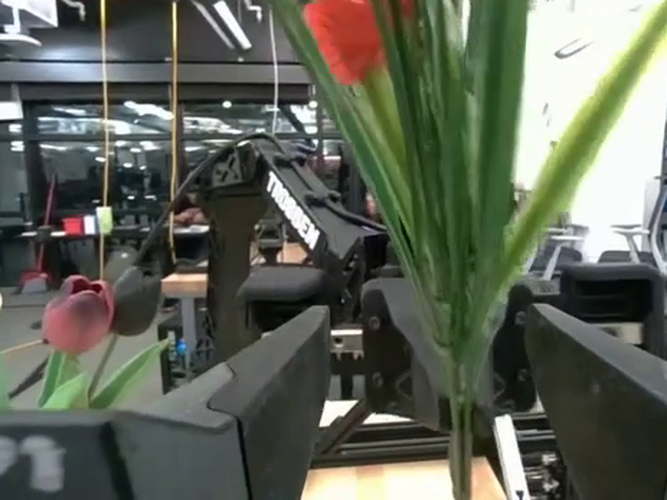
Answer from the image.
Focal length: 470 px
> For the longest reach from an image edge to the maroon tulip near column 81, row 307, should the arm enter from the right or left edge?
right
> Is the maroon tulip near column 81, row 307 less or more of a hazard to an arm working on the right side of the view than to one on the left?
less
